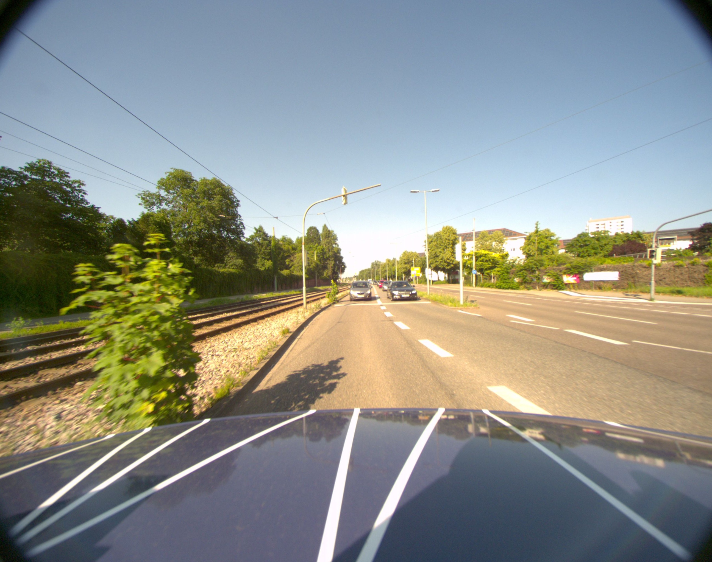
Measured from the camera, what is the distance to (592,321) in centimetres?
893

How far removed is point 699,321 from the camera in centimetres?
867

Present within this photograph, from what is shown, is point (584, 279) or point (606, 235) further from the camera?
point (606, 235)

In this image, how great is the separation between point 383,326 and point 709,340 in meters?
8.01

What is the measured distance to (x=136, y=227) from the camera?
16.7 meters

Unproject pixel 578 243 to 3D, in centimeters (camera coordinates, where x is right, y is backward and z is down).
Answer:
(5765, -6528, -1040)

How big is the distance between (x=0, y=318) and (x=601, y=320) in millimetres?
23499

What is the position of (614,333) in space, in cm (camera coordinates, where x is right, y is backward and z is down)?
(714, -694, 139)

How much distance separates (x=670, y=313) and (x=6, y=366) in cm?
2160

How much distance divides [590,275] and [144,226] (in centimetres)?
3602

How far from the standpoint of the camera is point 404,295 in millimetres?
17399

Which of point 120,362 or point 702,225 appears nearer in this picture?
point 120,362

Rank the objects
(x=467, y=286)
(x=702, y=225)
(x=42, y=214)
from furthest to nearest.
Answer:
(x=702, y=225), (x=467, y=286), (x=42, y=214)

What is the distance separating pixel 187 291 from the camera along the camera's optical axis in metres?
21.0

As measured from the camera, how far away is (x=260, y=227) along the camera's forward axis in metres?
77.1

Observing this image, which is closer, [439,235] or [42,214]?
[42,214]

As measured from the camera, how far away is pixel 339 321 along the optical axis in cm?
1039

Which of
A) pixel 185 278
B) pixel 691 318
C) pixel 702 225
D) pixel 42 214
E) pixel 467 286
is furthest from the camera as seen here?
pixel 702 225

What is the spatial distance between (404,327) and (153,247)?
18385 mm

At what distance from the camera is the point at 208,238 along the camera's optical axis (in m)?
29.2

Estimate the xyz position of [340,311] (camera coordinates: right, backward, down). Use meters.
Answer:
(-0.97, -14.05, 1.53)

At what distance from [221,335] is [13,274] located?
11.0m

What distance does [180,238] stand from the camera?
29.4 meters
